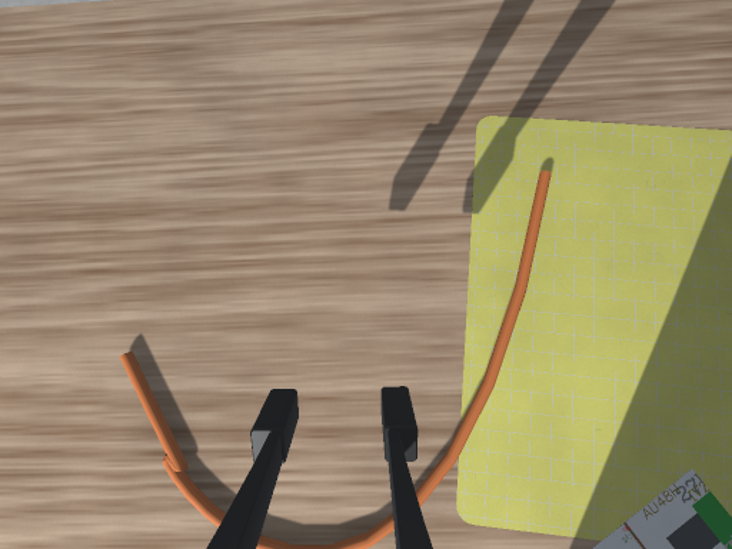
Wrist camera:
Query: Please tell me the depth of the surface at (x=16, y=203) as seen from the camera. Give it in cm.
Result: 19.6
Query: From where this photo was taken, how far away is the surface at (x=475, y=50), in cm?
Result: 19.8
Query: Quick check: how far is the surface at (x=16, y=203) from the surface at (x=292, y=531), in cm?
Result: 23.7
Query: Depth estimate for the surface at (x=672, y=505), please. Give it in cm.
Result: 16.0
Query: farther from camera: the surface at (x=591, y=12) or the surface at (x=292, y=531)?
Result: surface at (x=591, y=12)
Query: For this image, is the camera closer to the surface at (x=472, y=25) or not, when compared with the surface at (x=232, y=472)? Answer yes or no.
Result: No
